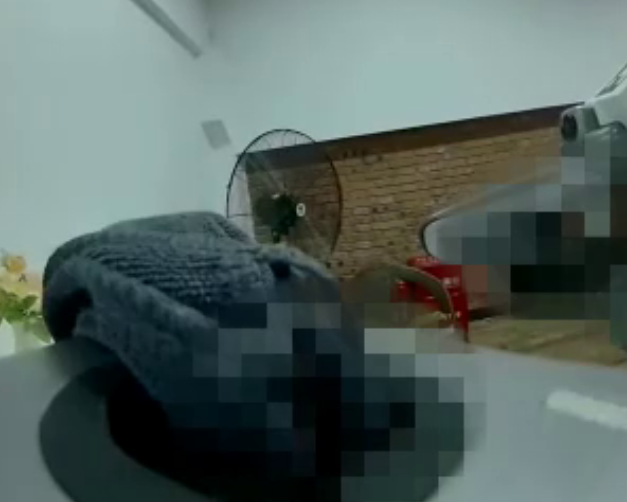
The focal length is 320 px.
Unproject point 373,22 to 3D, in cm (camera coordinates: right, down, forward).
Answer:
(45.6, -141.4, 171.9)

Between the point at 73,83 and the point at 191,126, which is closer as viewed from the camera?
the point at 73,83

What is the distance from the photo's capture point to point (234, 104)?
1.874 m

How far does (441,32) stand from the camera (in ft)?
5.630

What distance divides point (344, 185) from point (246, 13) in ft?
4.529

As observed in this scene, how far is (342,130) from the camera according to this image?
6.240ft

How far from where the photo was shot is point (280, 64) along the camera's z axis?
1806 millimetres

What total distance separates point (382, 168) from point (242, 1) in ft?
5.026

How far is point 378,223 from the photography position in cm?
223.9

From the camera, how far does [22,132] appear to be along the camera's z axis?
0.549 m

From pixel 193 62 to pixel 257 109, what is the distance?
0.523 m

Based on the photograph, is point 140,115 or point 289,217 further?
point 289,217

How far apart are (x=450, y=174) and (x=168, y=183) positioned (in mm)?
1800

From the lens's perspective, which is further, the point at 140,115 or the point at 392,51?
the point at 392,51

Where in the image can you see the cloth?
(162, 282)

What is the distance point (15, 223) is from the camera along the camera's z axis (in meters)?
0.569

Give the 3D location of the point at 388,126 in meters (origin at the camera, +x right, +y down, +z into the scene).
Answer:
(0.487, -0.744, 1.886)

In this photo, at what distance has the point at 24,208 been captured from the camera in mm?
591
